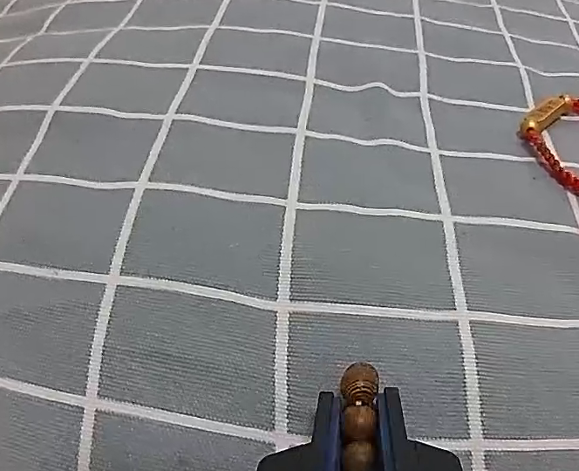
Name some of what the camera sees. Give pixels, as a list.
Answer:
- brown wooden bead bracelet (360, 453)

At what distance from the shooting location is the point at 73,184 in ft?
0.566

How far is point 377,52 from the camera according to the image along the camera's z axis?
236 millimetres

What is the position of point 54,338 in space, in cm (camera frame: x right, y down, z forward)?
(-6.6, 2.7, 13.6)

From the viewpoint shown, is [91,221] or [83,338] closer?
[83,338]

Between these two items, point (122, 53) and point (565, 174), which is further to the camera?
point (122, 53)

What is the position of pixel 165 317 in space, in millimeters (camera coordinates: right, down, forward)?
(-34, 21, 142)

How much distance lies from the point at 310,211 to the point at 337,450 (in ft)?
0.299

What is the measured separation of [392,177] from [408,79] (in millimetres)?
66

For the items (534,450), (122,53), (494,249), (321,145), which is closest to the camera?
(534,450)

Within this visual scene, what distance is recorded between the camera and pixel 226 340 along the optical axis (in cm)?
13.8

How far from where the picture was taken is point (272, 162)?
0.182 m

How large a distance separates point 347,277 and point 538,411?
65 millimetres

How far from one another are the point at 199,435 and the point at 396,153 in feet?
0.389

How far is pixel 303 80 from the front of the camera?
21.7cm

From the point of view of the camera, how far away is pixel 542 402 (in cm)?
12.6

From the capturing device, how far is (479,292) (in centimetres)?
14.8

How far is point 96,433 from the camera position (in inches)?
4.73
